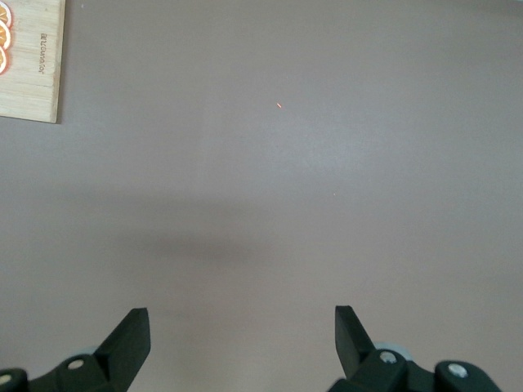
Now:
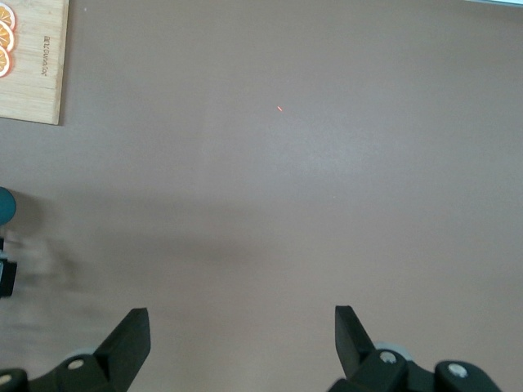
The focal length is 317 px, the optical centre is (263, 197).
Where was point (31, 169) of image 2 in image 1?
[29, 168]
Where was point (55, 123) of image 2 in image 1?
[53, 121]
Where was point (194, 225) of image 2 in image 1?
[193, 224]
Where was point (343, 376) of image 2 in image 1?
on the gripper
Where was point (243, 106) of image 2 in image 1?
[243, 103]
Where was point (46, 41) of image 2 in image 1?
[43, 38]
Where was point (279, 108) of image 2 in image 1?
[279, 105]
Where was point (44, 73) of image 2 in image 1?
[41, 71]
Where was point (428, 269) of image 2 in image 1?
[429, 266]
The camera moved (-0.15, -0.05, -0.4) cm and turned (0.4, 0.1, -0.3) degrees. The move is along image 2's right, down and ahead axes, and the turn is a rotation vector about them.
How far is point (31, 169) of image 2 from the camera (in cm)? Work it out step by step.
In image 1: (29, 168)
Lens distortion: small
Without the rotation = (29, 168) rotated by (-0.4, -0.1, 0.3) degrees = (28, 169)
Shift in x = 28 − 31 = -3 px, too small to triangulate
Depth by eye ≈ 60.1 cm
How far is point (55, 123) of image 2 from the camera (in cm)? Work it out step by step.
In image 1: (53, 121)
Lens distortion: small
Without the rotation = (53, 121) rotated by (-0.4, -0.1, 0.3) degrees = (53, 122)
Shift in x = 53 − 55 = -2 px, too small to triangulate
Depth by eye ≈ 58.5 cm
